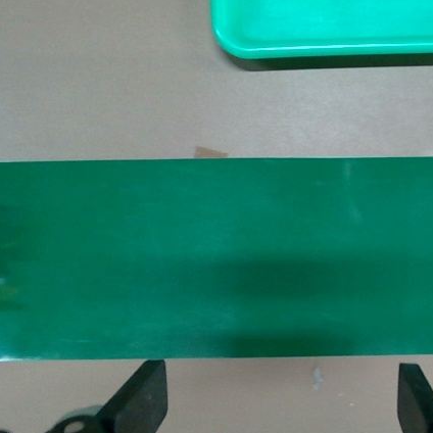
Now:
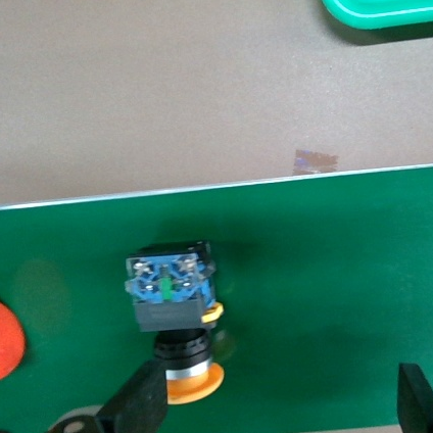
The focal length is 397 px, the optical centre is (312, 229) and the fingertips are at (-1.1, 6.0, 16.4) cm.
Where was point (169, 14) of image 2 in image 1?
[105, 36]
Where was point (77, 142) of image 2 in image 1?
[25, 125]
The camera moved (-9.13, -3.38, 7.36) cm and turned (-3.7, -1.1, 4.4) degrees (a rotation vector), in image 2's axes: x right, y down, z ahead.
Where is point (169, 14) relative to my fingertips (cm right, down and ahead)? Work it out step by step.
Match in image 1: (105, 36)
Lens distortion: small
With the camera's turn undone = (105, 36) rotated by (3.7, 1.1, -4.4) degrees = (93, 22)
Disparity in x = 93 - 169 = -76 px
Pixels from centre = 93 - 312 = -219 px
Depth = (focal length * move right - pixels from centre * move ahead) / disparity = (397 * (-9.13) - (-219) * 7.36) / (-76) = (-3624.61 - (-1611.84)) / (-76) = -2012.77 / (-76) = 26.5 cm
Right of the camera ~ -9.6 cm
Down from the camera ~ -14.6 cm
Offset = (right, down, depth) - fingertips = (-9.6, -14.6, 26.5) - (-1.1, 6.0, 16.4) = (-8.5, -20.6, 10.1) cm
Would the fingertips close on that exact spot? no
